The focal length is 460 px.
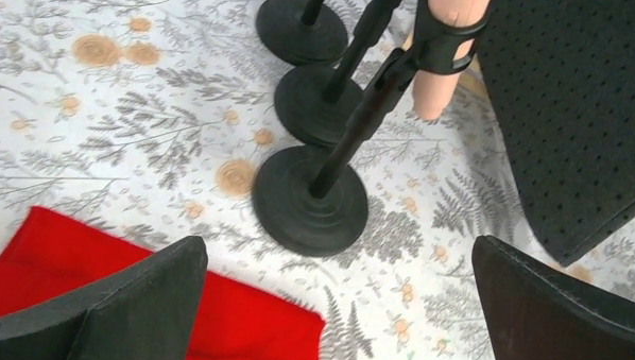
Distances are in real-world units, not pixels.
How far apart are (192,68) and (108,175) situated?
14.4 centimetres

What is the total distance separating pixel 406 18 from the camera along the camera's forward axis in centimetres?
63.8

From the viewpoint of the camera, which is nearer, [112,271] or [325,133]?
[112,271]

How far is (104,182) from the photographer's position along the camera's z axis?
15.08 inches

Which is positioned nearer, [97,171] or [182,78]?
[97,171]

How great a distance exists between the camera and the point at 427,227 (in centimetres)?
46.8

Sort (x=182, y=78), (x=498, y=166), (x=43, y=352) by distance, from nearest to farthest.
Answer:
(x=43, y=352)
(x=182, y=78)
(x=498, y=166)

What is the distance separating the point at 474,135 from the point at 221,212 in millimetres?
335

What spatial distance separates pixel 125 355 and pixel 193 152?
34.1 cm

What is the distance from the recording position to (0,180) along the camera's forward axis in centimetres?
35.8

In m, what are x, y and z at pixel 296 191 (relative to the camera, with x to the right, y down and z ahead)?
(-0.018, 0.011, 0.415)

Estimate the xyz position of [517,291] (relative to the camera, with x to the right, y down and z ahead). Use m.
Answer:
(0.049, 0.027, 0.108)

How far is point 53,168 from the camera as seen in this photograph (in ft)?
1.230

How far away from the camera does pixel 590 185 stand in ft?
1.265

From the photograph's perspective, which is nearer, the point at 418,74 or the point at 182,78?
the point at 418,74

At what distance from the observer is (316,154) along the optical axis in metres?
0.447

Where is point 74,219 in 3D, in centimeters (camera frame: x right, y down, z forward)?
(-18.5, 3.0, 36.1)

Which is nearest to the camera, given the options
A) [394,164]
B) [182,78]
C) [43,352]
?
[43,352]

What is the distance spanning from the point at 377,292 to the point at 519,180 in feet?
0.656

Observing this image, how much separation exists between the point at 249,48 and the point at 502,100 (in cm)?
30.3

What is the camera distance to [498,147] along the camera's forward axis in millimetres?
569

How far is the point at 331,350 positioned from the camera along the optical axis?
0.373 m

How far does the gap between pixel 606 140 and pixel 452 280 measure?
0.191 m
